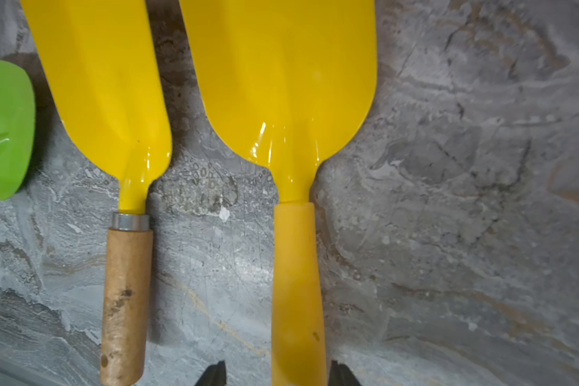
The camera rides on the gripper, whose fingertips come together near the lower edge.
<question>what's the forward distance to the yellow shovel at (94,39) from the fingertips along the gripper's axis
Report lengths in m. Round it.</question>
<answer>0.09 metres.</answer>
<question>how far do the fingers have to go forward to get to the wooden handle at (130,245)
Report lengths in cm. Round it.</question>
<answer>5 centimetres.</answer>
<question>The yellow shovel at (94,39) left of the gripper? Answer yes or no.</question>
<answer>Yes.</answer>
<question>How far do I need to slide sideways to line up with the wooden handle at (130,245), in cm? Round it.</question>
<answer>Left 8 centimetres.</answer>
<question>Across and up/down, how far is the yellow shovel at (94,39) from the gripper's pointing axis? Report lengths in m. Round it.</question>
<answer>Left 0.09 metres, then up 0.11 metres.</answer>
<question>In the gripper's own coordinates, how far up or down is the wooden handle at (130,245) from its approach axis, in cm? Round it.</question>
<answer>Up 2 centimetres.</answer>
